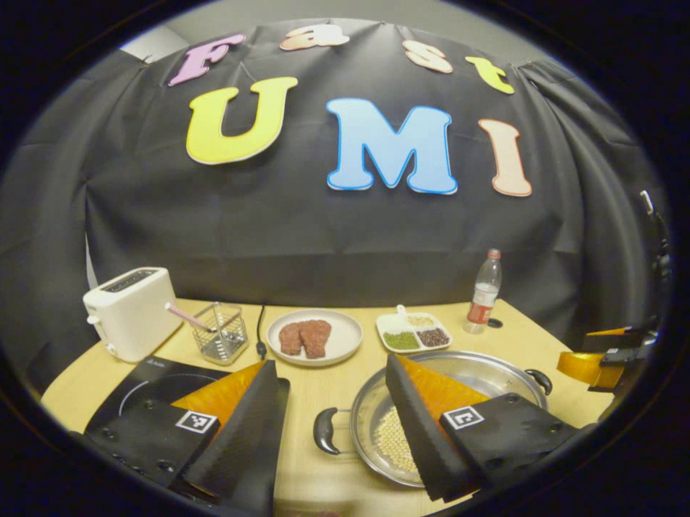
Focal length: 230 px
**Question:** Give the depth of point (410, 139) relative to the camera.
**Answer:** 0.557 metres

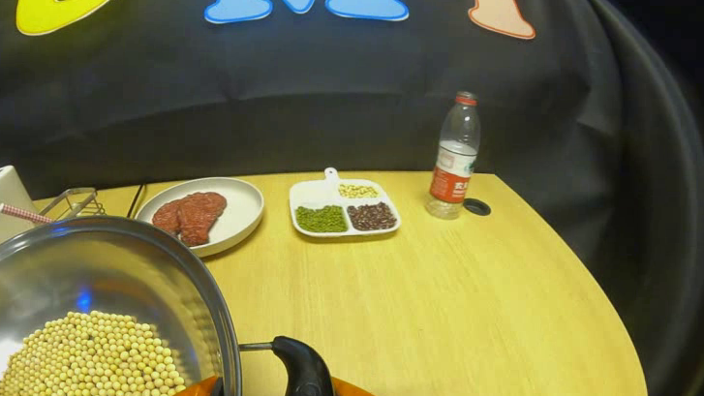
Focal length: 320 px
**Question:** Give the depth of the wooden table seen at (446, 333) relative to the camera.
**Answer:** 0.293 metres

